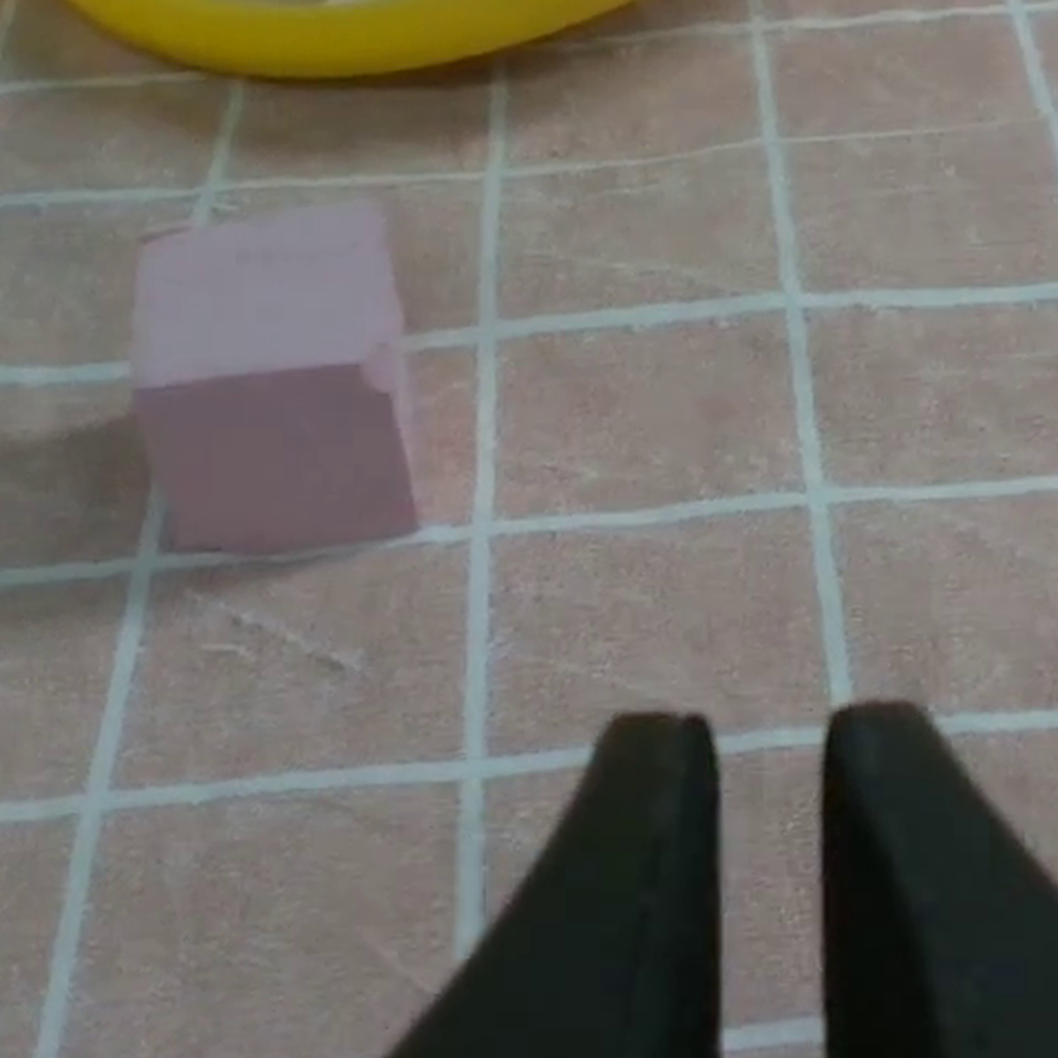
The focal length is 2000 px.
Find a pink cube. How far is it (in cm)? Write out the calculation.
Position in the image: (268, 290)
Edges: (250, 220), (292, 551)
Apparent size = √((292 - 250)² + (551 - 220)²) = 334 px
True size ≈ 4.7 cm
Distance from the camera = focal length × true size / apparent size = 2000 × 4.7 / 334 = 28.1 cm
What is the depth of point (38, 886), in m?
0.246
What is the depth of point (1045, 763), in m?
0.249
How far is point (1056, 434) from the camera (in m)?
0.291
